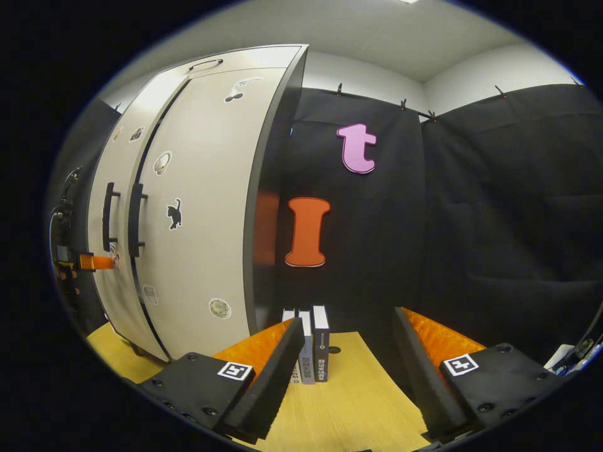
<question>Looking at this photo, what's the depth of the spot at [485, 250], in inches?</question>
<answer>21.0 inches</answer>
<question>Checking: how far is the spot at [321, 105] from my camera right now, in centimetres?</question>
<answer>85.1 centimetres</answer>
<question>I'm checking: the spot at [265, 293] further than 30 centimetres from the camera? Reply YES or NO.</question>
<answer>YES</answer>
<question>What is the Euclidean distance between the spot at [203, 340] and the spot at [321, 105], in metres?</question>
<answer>1.139 metres</answer>
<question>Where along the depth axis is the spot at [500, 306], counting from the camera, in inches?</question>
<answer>15.9 inches</answer>
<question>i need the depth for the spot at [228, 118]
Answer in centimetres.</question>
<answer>33.4 centimetres</answer>
